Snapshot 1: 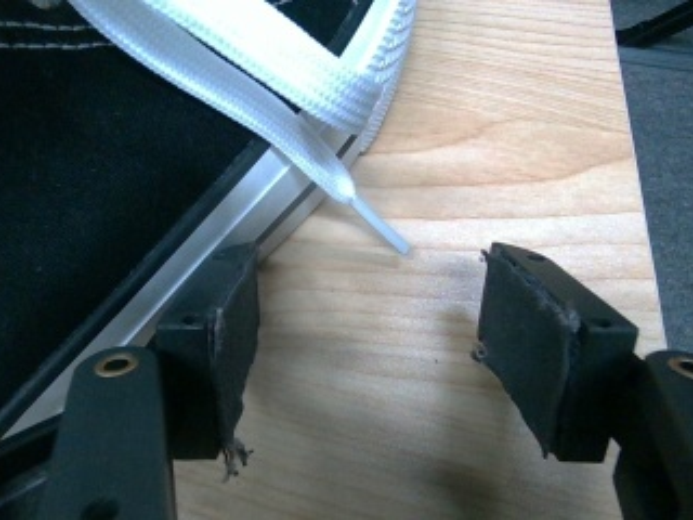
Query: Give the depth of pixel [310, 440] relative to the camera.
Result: 9.8cm
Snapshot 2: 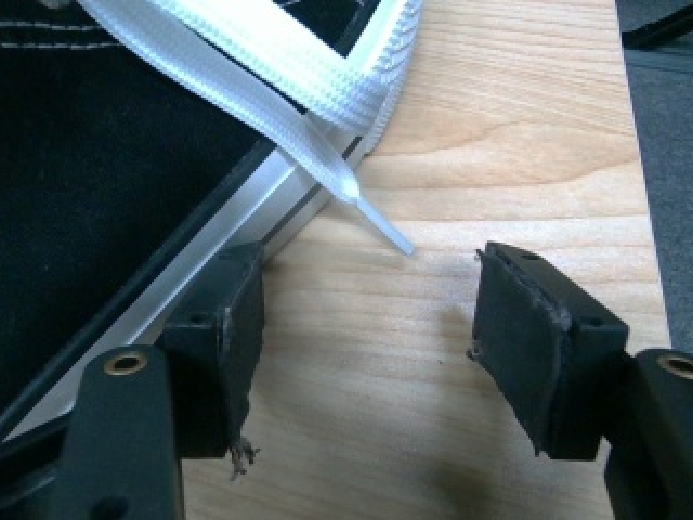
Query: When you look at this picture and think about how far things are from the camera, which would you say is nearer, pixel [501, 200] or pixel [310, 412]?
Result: pixel [310, 412]
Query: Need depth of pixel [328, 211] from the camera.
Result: 12.7cm
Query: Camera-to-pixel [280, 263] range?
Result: 11.8cm
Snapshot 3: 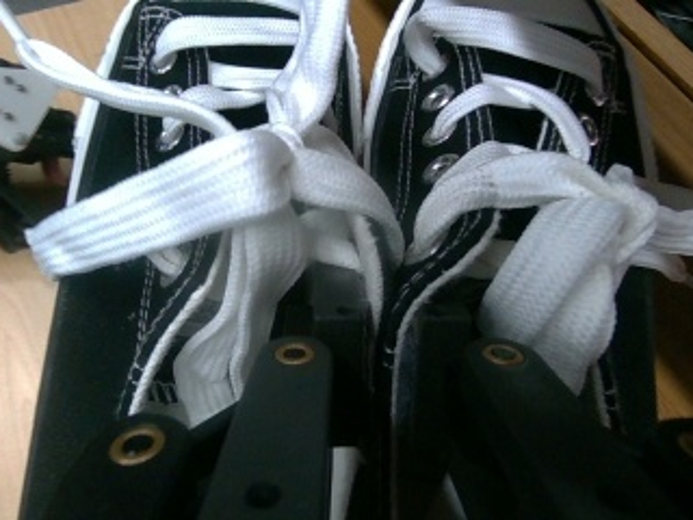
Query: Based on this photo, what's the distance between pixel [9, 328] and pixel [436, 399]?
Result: 35.2cm
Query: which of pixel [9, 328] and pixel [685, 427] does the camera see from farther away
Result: pixel [9, 328]
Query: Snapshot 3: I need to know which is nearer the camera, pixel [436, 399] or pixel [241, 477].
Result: pixel [241, 477]
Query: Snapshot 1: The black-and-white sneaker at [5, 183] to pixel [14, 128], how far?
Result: 0.8cm
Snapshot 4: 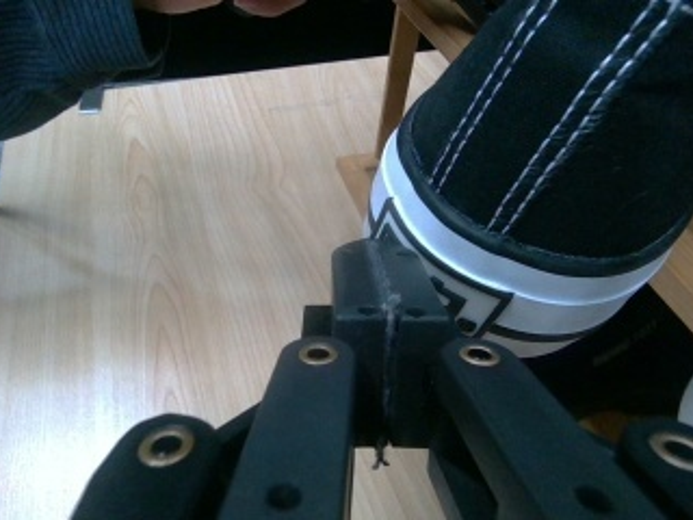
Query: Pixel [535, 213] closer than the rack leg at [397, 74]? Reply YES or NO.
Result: YES
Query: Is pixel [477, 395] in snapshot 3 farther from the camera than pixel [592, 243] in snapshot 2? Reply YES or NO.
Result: NO
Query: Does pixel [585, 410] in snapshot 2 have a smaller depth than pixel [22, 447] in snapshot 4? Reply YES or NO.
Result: YES
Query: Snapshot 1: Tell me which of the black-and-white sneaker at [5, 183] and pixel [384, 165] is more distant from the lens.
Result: pixel [384, 165]
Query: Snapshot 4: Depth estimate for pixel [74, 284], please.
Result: 34.3cm
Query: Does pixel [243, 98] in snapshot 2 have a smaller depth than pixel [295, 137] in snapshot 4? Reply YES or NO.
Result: YES
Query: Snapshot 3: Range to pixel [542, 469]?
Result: 5.2cm
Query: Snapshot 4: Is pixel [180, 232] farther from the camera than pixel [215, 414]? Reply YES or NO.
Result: YES
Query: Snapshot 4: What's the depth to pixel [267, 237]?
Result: 39.0cm
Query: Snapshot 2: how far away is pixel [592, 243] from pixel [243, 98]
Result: 9.5cm
